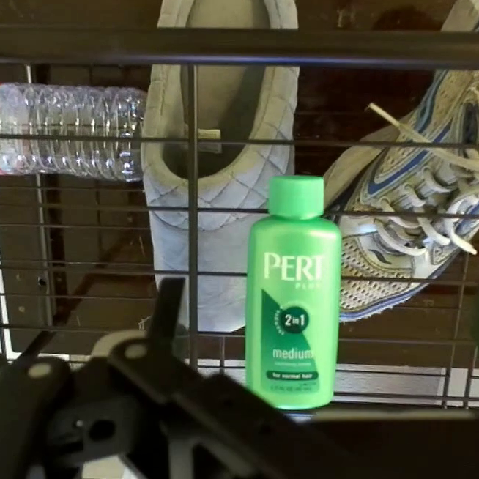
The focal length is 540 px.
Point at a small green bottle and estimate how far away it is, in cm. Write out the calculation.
Position in the image: (292, 283)
Opposite edges: (247, 291), (339, 293)
Size in pixels = sqrt((339 - 247)**2 + (293 - 291)**2) = 92 px
Actual size ~ 3.8 cm
Depth = focal length * actual size / size in pixels = 540 * 3.8 / 92 = 22.3 cm
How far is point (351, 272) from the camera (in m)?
0.361
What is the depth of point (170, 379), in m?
0.102
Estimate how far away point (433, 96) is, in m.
0.307
